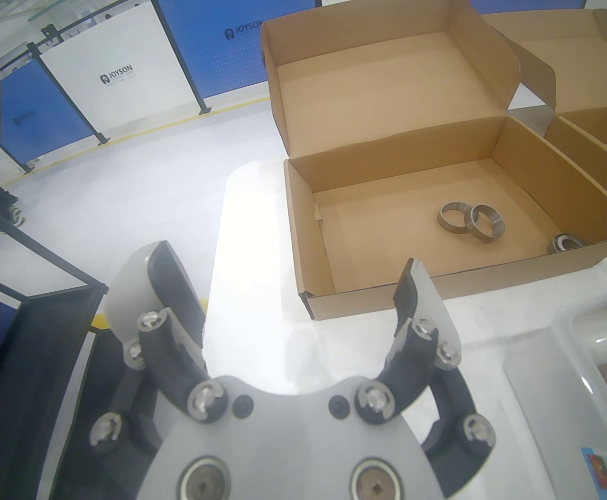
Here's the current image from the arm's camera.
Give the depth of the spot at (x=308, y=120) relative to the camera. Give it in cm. approximately 33.8 centimeters
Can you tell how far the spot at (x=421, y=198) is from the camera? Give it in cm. approximately 31.7 centimeters
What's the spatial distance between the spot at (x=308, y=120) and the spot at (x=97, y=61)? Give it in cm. approximately 327.8 centimeters
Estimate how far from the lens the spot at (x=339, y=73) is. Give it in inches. approximately 14.1 inches
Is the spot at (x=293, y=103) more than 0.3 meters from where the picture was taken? yes
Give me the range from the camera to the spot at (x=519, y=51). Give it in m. approximately 0.259 meters
